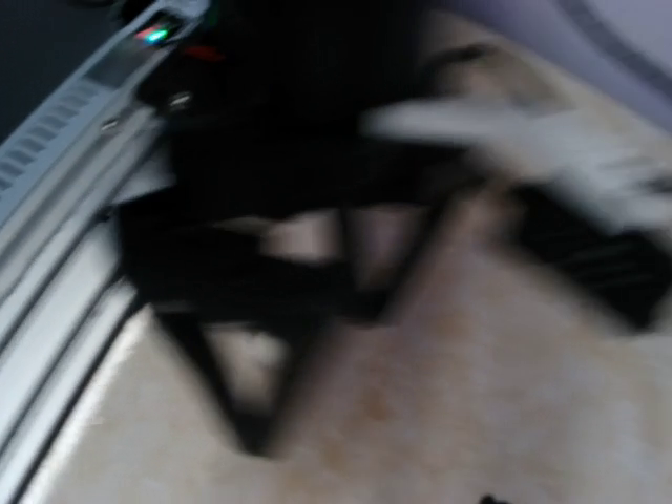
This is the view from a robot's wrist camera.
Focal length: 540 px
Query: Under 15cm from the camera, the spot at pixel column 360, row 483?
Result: No.
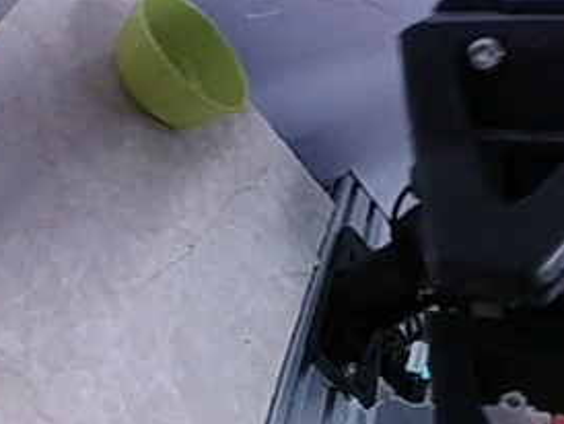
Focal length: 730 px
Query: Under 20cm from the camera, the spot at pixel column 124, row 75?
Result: No.
